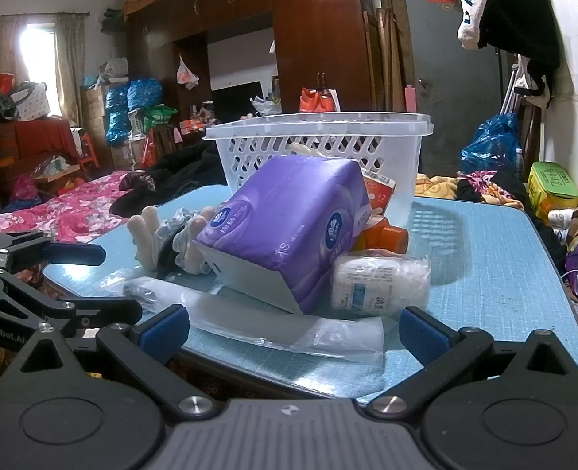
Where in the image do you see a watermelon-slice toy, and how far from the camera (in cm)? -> no watermelon-slice toy in view
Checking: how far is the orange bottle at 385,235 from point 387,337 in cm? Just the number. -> 10.5
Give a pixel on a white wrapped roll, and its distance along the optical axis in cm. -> 381,284, 21.6 cm
